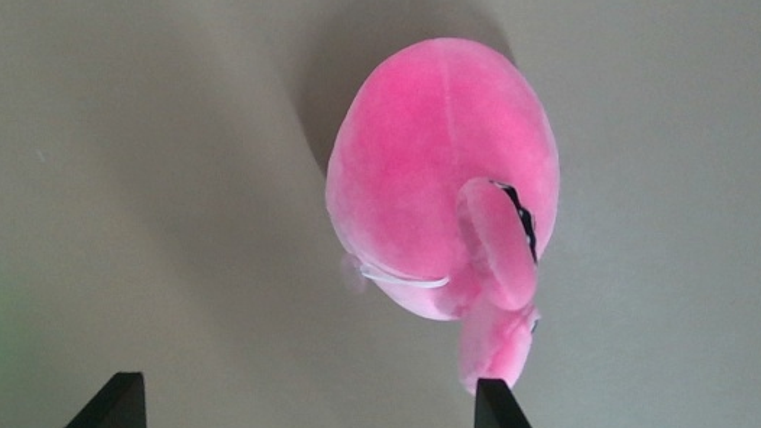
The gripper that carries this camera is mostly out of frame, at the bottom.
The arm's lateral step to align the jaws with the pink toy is six centimetres right.
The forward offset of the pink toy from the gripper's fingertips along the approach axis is fourteen centimetres.
